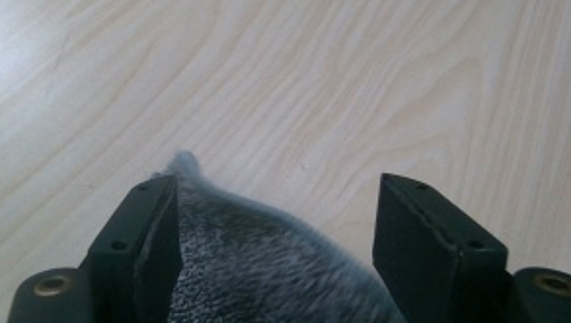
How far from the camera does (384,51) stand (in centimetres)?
22.2

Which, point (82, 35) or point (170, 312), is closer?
point (170, 312)

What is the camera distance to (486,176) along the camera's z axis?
18.9cm

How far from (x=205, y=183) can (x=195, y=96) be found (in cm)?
4.6

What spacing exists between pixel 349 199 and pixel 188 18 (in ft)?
0.41

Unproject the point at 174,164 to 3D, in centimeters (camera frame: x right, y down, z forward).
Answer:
(-4.6, 0.1, 16.9)

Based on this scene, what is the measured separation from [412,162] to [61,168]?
14.6 centimetres

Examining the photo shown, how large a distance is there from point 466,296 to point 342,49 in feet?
0.55

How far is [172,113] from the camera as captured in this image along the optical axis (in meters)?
0.18

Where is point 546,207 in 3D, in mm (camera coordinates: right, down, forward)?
(106, 19, 185)

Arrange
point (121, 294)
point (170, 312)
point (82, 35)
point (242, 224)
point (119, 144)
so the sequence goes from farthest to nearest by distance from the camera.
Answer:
point (82, 35) → point (119, 144) → point (242, 224) → point (170, 312) → point (121, 294)

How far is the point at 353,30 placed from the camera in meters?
0.23

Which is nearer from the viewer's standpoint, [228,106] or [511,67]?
[228,106]

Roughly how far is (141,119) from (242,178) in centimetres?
5.2

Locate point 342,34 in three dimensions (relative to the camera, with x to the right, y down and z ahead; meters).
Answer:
(0.028, -0.065, 0.224)

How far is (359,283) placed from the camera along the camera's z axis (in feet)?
0.45

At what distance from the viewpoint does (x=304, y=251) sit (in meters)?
0.14

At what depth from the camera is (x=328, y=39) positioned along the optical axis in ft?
0.72

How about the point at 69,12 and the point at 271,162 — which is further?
the point at 69,12

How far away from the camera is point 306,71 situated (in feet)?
0.68

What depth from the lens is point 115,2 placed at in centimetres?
21.4

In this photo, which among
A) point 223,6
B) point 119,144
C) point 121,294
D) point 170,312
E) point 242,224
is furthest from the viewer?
point 223,6

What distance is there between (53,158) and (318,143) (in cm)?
11.1
